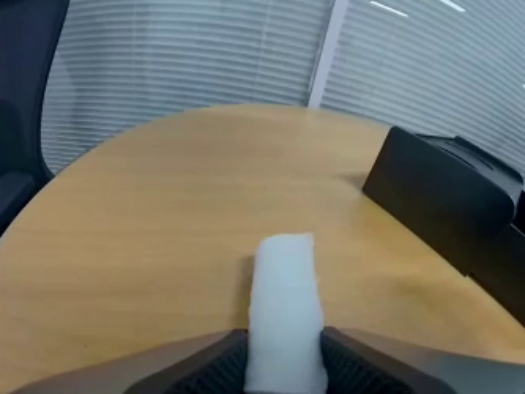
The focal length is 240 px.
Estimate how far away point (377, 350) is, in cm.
7.1
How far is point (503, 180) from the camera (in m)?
0.24
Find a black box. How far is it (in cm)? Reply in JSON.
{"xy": [475, 235], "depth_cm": 17.0}
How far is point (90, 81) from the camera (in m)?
0.55
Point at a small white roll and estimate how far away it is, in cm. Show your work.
Pixel: (287, 306)
Endpoints: (248, 321), (322, 321)
Size in pixels = 322 - 248 = 74 px
True size ≈ 3.2 cm
Distance from the camera = focal length · true size / size in pixels = 240 · 3.2 / 74 = 10.4 cm
